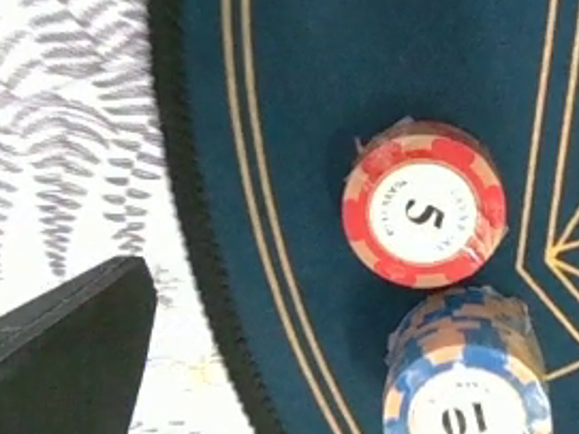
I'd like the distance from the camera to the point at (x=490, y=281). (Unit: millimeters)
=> 242
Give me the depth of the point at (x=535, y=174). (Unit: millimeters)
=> 230
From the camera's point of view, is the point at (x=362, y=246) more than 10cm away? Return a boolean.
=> true
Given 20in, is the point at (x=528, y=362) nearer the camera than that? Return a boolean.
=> true
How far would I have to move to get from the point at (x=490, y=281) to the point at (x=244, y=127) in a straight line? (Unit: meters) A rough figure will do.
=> 0.08
